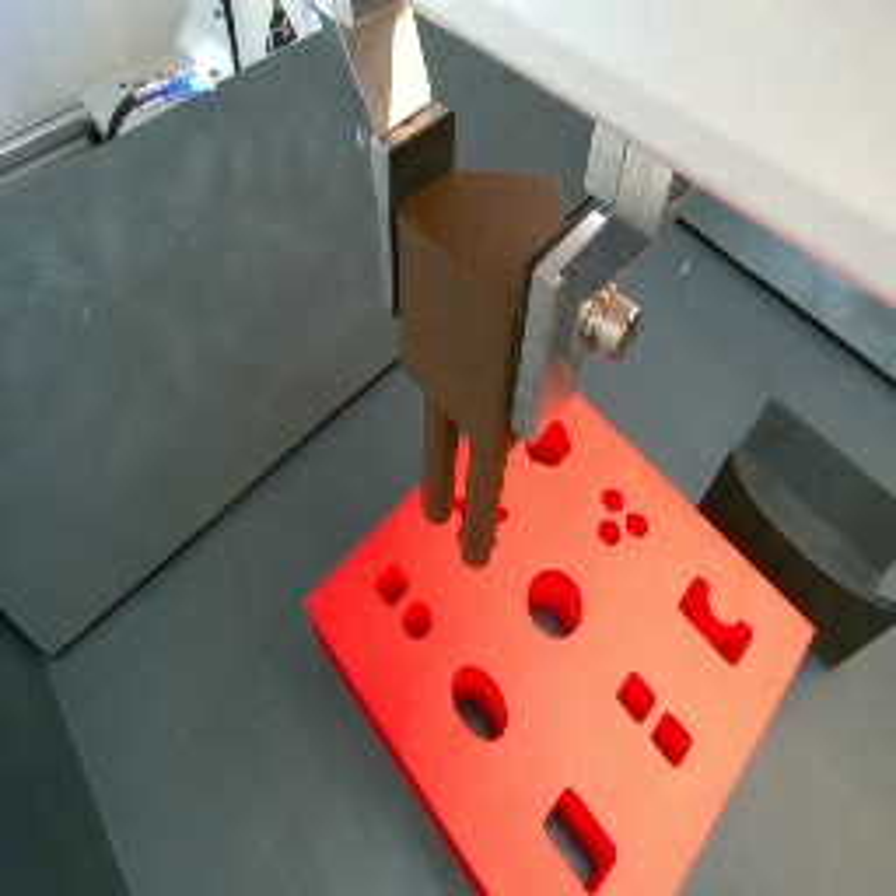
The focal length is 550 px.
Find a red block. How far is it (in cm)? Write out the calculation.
Pixel: (575, 712)
Opposite edges: (428, 803), (709, 530)
Apparent size = √((709 - 428)² + (803 - 530)²) = 392 px
Physical size ≈ 22.7 cm
Distance = focal length × physical size / apparent size = 550 × 22.7 / 392 = 31.8 cm
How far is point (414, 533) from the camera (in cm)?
36.6
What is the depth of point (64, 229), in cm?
35.9
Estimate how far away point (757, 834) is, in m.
0.333
